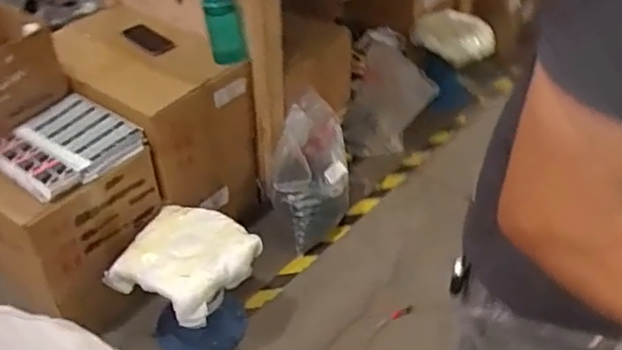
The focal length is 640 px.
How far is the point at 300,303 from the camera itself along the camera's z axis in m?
1.93

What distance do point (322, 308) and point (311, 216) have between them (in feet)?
0.90

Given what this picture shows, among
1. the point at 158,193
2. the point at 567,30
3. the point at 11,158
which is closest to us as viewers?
the point at 567,30

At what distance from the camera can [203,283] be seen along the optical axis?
141.8cm

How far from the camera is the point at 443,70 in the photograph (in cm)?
246.9

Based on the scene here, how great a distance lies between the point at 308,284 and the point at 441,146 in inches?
34.66

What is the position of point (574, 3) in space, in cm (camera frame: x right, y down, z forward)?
(17.6, -11.5, 43.0)

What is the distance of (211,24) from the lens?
5.613 ft

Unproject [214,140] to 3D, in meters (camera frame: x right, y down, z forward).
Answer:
(-0.276, -0.098, 1.832)

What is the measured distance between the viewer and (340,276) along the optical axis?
6.540ft

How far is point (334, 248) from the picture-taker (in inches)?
81.19

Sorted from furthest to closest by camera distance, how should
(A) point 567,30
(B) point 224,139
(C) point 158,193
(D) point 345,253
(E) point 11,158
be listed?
(D) point 345,253, (B) point 224,139, (C) point 158,193, (E) point 11,158, (A) point 567,30

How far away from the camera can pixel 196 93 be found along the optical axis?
5.570 ft

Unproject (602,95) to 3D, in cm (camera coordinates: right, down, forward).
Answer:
(21.7, -6.0, 48.0)

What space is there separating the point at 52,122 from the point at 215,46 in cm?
46.1

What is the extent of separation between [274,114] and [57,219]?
60.8 centimetres

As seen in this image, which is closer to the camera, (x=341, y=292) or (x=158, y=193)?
(x=158, y=193)

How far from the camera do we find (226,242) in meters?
1.51

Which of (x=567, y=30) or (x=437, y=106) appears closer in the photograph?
(x=567, y=30)

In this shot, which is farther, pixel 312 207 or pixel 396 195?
pixel 396 195

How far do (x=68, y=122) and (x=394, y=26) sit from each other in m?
1.45

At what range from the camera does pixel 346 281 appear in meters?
1.98

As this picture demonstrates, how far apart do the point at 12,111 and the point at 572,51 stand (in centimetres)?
160.1
